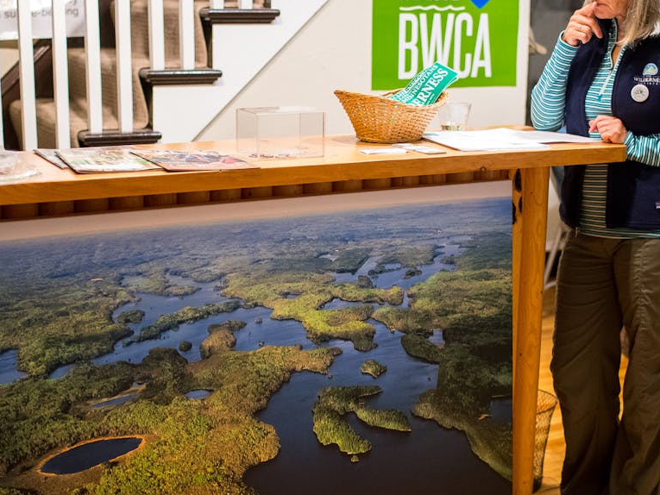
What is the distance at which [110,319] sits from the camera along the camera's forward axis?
2338 millimetres

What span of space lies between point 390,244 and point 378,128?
0.33 metres

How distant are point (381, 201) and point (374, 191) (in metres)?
0.03

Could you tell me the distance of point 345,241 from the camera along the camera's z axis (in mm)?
2581

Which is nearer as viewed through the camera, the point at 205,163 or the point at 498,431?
the point at 205,163

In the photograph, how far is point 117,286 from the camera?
234 centimetres

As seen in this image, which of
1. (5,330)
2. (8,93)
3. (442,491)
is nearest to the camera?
(5,330)

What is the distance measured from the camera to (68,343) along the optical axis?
2.30 metres

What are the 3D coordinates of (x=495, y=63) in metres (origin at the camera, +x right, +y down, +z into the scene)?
(0.81, -0.90, 5.23)

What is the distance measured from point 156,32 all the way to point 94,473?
2316mm

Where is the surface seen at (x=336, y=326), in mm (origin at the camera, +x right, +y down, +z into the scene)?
(17, 192, 2586)

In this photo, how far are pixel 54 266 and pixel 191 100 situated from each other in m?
2.18

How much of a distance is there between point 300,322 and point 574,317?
34.8 inches

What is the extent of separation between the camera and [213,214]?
244 cm

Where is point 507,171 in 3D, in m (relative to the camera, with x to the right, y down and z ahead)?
(0.46, -0.20, 2.78)

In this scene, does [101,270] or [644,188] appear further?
[644,188]

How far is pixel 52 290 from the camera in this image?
7.46 feet

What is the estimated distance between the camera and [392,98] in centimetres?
277

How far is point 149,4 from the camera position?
4.15 meters

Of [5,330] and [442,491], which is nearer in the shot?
[5,330]

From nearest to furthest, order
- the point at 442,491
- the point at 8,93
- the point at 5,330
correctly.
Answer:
the point at 5,330, the point at 442,491, the point at 8,93

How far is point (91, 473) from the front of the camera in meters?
2.34

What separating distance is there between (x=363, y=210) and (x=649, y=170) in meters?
0.80
